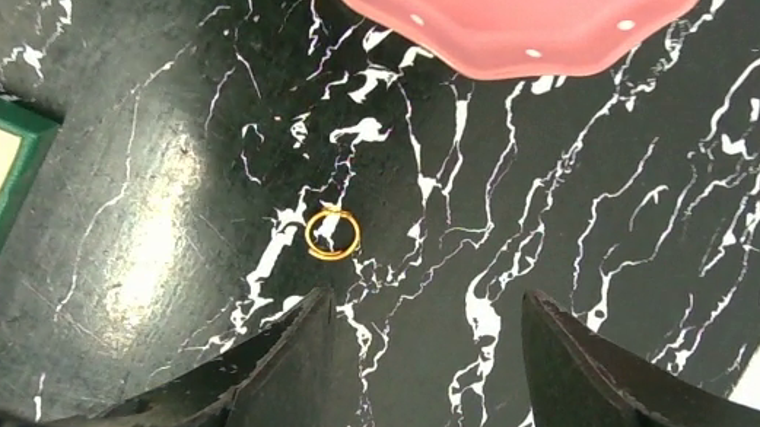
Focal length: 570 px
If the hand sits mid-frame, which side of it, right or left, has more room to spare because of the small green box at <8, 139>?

right

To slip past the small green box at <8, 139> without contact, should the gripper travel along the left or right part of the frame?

right

